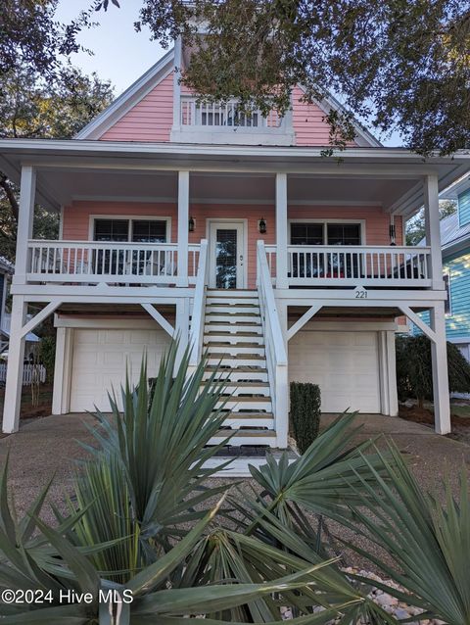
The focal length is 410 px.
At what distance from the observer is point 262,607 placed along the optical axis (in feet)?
3.70

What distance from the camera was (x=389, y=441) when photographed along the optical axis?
1644 millimetres

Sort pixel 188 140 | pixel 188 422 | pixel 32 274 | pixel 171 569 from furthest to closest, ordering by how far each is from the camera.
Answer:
pixel 188 140, pixel 32 274, pixel 188 422, pixel 171 569

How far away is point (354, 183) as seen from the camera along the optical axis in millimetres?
8703

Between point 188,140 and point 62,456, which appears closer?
point 62,456

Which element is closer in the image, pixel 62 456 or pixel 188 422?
pixel 188 422

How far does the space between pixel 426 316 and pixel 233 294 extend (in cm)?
1025

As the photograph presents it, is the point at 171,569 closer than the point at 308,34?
Yes

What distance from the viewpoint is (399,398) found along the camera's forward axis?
10578 mm

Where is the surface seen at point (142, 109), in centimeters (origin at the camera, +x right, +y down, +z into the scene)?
(-222, -487, 976)

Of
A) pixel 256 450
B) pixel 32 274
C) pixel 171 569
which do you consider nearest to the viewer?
pixel 171 569

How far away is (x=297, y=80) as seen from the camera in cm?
600

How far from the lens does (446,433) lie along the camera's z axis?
284 inches

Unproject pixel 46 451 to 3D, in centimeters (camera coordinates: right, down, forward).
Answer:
(-263, 193, 568)

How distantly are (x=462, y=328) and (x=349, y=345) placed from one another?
6.30 metres

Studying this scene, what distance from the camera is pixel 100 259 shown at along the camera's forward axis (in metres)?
9.13

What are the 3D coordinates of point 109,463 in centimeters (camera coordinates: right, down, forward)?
(-43, 52, 141)

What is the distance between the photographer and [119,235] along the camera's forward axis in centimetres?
975

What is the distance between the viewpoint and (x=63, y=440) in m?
6.29

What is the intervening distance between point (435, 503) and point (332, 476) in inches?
18.4

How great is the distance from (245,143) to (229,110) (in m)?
0.74

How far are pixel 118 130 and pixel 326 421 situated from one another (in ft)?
26.5

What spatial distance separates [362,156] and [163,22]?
4043mm
